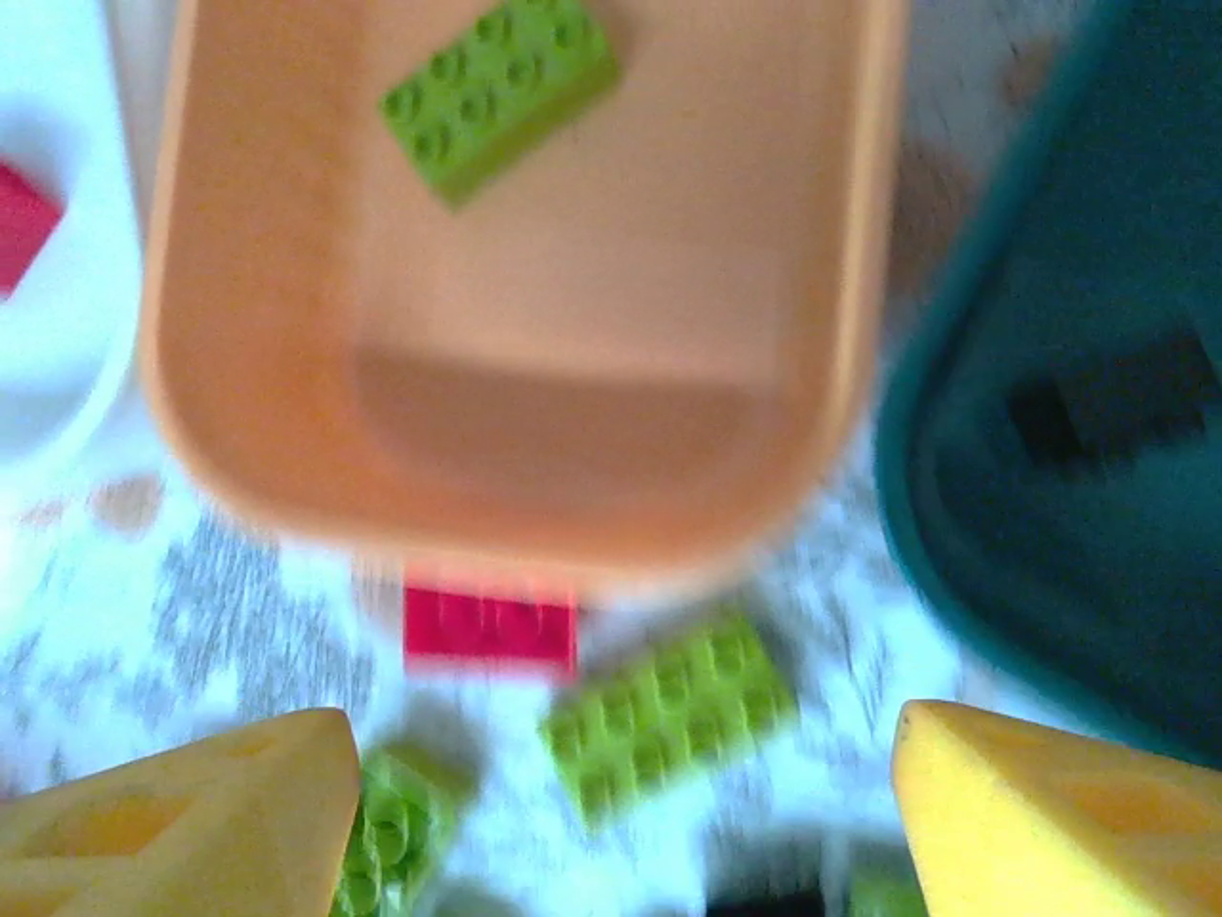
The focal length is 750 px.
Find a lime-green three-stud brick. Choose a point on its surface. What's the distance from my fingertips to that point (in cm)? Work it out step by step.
Where the fingertips would meet: pixel (626, 742), depth ~ 9.3 cm
Lime-green three-stud brick: pixel (520, 75), depth ~ 20.1 cm
Forward = object depth - fingertip depth = 20.1 - 9.3 = 10.8 cm
Right of the fingertips ~ -2.7 cm
Down from the fingertips ~ -14.0 cm
Straight-line distance = sqrt(forward**2 + right**2 + down**2) = sqrt(10.8**2 + (-2.7)**2 + (-14.0)**2) = 17.9 cm
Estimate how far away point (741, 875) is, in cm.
20.4
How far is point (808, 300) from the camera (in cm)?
19.1
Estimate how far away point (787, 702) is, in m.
0.185
